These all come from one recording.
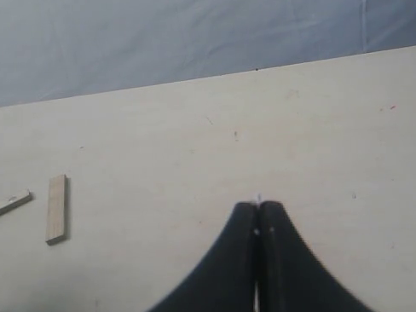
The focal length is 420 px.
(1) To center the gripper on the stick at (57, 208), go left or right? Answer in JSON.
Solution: {"result": "left"}
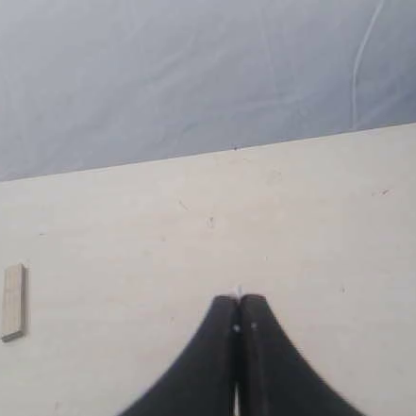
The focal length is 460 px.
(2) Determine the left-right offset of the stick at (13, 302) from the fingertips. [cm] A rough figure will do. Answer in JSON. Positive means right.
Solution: {"right_cm": -22}
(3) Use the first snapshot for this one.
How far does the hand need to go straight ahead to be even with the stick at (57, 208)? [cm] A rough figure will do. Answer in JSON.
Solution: {"result_cm": 30}
